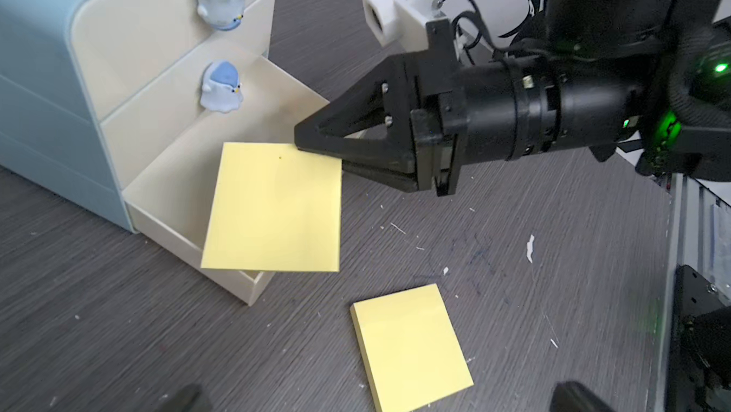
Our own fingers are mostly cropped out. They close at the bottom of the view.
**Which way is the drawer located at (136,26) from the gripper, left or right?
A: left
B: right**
A

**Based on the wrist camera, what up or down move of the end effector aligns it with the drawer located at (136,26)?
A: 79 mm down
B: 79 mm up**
B

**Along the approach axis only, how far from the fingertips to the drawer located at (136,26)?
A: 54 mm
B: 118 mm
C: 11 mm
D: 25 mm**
B

